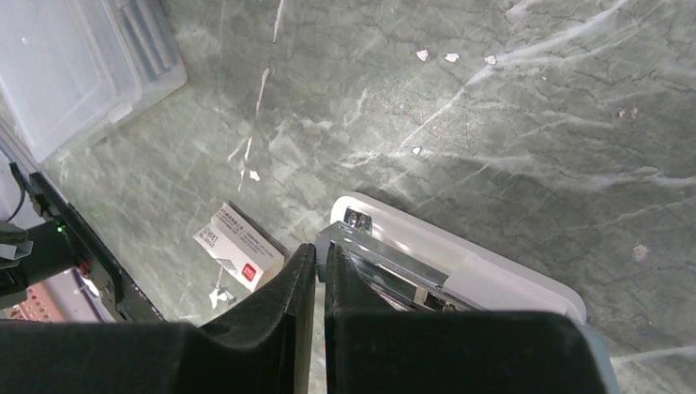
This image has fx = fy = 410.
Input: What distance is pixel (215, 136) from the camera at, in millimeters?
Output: 239 mm.
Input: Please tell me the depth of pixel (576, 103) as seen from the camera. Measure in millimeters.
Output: 121 mm.
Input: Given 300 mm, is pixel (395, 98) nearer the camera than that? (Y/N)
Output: Y.
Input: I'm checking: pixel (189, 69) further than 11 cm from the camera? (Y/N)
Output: Y.
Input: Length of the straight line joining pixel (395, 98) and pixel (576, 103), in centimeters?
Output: 6.2 cm.
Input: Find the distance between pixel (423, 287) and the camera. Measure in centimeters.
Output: 14.8 cm.
